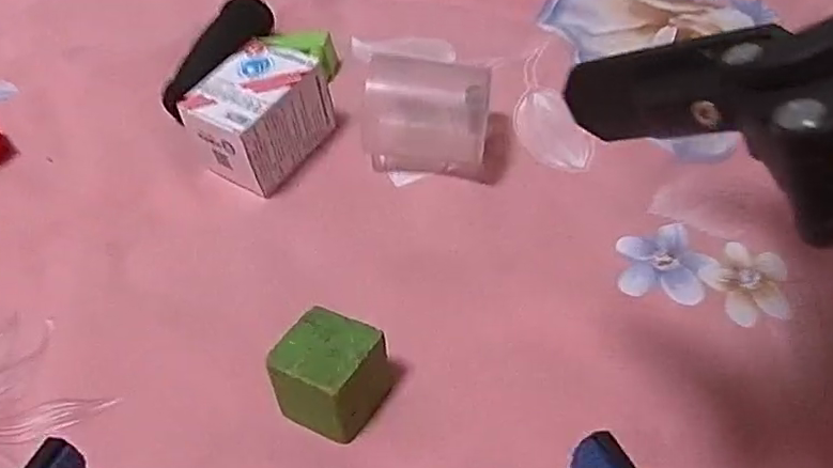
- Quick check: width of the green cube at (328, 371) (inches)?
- 1.5 inches
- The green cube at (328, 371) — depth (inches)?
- Approximately 7.9 inches.
